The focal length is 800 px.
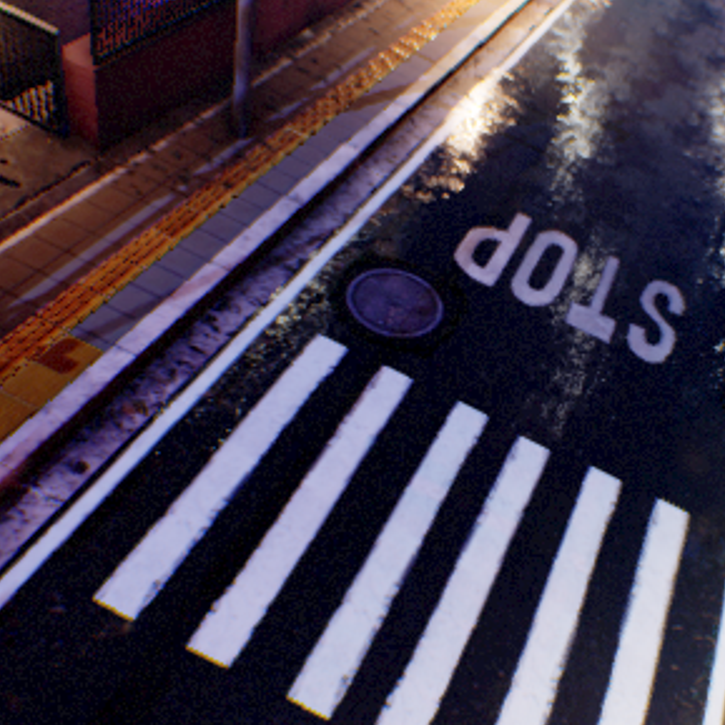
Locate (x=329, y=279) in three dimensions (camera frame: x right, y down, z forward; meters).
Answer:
(-0.28, -0.90, 8.82)

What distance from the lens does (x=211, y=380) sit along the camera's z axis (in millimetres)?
7706

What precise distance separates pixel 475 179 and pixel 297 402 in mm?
4527

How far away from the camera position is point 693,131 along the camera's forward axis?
1262 centimetres

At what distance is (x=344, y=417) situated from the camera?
7627 millimetres

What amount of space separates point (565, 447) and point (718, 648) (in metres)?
2.28

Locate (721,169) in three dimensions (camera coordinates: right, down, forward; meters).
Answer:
(5.76, -3.12, 11.96)

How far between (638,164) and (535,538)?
6.98 m

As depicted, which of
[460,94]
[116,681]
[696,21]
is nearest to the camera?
[116,681]

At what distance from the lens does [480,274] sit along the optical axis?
30.4ft

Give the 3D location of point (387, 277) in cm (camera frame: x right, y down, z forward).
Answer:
(34, -96, 899)

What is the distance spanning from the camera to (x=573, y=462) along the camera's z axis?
25.1 ft

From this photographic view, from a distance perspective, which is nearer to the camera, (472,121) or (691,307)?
(691,307)

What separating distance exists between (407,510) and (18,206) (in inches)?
186

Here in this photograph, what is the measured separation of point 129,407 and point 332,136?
4585 millimetres

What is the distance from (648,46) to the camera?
14537mm

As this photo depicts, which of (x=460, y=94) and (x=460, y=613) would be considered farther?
(x=460, y=94)

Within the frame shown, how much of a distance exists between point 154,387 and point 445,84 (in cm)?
698

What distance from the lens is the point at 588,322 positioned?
29.6 ft

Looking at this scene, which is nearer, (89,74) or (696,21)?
(89,74)

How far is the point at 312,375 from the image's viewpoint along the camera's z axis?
26.0 ft

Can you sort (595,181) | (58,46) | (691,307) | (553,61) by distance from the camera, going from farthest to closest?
(553,61) > (595,181) > (691,307) > (58,46)

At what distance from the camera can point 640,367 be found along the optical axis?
866 cm
